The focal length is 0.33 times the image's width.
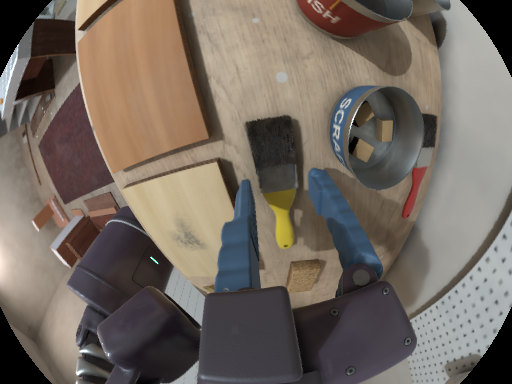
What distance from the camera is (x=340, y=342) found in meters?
0.042

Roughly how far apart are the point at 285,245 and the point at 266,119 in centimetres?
21.2

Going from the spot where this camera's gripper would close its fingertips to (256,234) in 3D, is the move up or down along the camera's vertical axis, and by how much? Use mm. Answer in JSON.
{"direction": "down", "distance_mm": 38}

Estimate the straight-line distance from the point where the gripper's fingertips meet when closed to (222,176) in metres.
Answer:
0.043

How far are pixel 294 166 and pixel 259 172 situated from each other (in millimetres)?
44

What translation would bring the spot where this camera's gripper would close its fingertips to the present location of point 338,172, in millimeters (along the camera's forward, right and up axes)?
(18, 122, 27)

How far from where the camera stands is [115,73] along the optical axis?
0.124 m

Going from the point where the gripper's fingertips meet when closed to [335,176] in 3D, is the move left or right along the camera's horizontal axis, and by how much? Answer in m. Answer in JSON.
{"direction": "right", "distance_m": 0.119}

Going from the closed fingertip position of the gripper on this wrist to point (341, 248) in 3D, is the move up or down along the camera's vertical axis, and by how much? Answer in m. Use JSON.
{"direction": "down", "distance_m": 0.043}

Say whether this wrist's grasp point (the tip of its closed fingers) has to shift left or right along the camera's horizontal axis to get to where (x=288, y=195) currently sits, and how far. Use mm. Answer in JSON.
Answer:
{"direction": "right", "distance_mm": 48}

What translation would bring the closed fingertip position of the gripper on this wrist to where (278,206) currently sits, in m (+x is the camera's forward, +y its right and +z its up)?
(0.032, 0.036, -0.022)

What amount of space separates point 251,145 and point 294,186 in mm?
77

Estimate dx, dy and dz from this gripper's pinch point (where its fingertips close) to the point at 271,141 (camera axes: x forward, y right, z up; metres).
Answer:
(-0.017, 0.022, 0.057)

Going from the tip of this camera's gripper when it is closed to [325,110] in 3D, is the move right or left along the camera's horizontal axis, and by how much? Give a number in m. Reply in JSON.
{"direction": "right", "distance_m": 0.088}

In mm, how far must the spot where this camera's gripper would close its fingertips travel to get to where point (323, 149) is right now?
107

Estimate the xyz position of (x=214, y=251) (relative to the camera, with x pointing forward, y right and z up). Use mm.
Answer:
(286, -75, -108)

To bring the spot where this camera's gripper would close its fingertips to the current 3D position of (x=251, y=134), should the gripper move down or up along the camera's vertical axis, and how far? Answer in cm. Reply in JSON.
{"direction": "up", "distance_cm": 6.4}

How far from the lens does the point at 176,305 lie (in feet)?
0.289

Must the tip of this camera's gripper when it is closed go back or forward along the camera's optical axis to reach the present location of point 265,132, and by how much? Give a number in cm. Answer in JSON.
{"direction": "back", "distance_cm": 2.4}

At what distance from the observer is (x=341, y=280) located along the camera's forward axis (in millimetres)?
84
